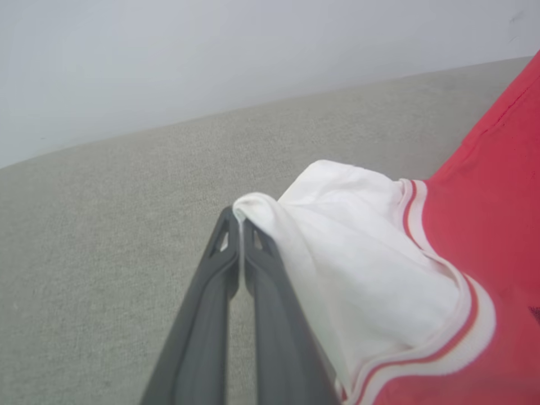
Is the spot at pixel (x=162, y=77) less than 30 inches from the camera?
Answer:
yes
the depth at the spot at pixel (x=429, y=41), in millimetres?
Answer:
618
